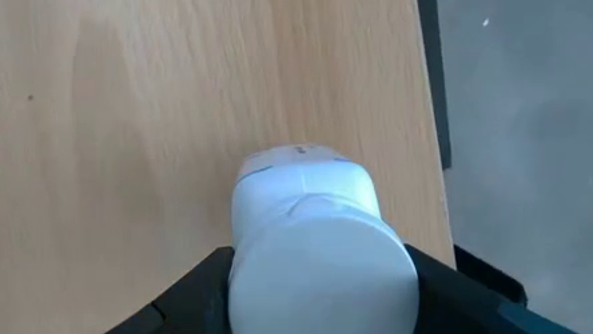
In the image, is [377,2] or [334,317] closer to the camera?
[334,317]

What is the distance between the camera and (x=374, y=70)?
0.587 feet

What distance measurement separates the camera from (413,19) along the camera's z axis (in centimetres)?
18.0

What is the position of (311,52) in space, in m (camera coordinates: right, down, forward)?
(0.006, -0.045, 0.175)

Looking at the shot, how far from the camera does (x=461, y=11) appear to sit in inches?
46.27

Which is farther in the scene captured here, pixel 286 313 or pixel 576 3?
pixel 576 3

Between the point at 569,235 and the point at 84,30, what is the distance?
4.742 feet

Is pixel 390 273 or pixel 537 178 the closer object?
pixel 390 273

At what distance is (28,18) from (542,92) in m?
1.333

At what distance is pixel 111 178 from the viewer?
166mm

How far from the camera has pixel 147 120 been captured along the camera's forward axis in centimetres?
16.8

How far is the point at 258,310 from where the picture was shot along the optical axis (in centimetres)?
8.1

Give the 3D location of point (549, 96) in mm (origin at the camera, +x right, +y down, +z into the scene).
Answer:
(698, -192, 1234)

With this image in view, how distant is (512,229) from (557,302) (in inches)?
11.43

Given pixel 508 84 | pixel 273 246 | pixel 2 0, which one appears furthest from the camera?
pixel 508 84

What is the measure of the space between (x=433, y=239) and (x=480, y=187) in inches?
44.61

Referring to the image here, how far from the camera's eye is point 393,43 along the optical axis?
179 millimetres

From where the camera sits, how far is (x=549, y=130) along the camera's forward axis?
1241 mm

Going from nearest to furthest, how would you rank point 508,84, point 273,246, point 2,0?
point 273,246 → point 2,0 → point 508,84

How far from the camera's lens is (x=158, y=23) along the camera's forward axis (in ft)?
0.544

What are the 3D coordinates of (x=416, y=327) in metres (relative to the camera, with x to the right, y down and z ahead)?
(0.024, 0.032, 0.086)

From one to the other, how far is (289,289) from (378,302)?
0.70 inches

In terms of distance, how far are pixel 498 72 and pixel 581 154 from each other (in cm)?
34.6
